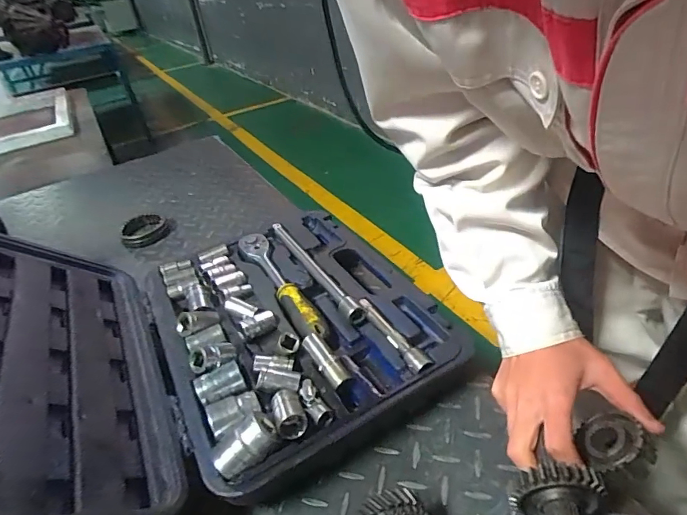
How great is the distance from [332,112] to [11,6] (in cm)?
165.1

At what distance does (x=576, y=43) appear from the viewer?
0.176 meters

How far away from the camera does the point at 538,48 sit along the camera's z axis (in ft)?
0.738

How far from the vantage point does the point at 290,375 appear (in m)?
0.422

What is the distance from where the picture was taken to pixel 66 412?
0.365 metres

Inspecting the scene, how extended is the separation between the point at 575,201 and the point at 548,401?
0.624 feet

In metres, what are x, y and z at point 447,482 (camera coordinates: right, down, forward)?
(0.090, 0.194, 0.372)

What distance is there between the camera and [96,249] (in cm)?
77.8

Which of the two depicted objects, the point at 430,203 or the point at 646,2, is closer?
the point at 646,2

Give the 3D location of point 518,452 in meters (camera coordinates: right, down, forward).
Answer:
(0.139, 0.154, 0.339)

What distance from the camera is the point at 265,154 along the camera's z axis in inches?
95.76

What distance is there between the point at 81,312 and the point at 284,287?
0.696 feet

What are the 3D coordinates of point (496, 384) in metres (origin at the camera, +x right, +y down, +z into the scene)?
(0.140, 0.116, 0.391)

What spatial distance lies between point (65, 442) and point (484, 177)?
0.403m

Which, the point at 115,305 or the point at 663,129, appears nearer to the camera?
the point at 663,129

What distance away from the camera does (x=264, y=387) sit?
41.7cm

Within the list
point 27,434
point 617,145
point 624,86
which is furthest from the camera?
point 27,434

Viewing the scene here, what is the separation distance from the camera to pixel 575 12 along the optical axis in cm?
16.8

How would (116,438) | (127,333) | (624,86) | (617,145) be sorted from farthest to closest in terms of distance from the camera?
(127,333) → (116,438) → (617,145) → (624,86)

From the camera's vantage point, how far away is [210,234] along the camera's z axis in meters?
0.732

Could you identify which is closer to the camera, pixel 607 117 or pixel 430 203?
pixel 607 117

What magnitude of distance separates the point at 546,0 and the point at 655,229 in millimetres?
270

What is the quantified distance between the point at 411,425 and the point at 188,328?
25.3 centimetres
